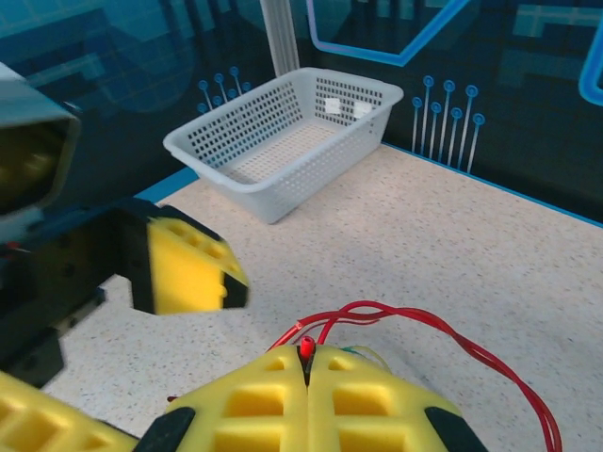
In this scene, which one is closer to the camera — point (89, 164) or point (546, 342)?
point (546, 342)

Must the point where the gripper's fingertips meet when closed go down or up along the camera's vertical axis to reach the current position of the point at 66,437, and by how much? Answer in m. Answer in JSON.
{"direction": "down", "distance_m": 0.021}

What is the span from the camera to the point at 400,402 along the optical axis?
0.212 feet

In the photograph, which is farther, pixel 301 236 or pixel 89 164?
pixel 89 164

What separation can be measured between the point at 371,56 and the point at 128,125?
1.460 ft

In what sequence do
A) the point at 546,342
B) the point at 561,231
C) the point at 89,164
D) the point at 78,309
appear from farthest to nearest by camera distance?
1. the point at 89,164
2. the point at 561,231
3. the point at 546,342
4. the point at 78,309

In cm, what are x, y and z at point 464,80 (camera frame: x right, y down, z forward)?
(23.5, -21.7, 53.1)

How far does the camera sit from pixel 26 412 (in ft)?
0.32

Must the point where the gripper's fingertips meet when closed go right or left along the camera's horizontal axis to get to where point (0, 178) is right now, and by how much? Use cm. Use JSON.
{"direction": "left", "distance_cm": 10.3}

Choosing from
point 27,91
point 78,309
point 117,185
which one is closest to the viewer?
point 27,91

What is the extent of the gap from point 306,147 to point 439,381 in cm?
48.9

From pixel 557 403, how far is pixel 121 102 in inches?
28.60

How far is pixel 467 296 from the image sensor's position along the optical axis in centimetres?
42.9

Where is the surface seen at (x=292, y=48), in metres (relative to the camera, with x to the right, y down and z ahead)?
(-0.022, -0.380, 0.768)

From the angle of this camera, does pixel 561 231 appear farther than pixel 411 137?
No

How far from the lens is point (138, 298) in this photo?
8.20 inches

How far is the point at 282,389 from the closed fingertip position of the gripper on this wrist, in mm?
23

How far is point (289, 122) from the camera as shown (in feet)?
2.53

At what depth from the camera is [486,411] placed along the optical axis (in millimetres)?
338

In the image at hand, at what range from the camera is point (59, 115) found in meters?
0.13

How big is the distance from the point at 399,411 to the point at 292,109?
75.8 centimetres

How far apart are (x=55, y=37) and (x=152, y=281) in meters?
0.53

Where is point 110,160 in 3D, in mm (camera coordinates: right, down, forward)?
(-346, -125, 659)

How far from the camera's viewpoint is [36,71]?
1.761 ft

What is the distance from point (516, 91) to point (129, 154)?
635mm

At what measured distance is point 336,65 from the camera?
0.71 metres

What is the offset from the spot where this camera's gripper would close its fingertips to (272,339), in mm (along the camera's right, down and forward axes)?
(-36, 93, 335)
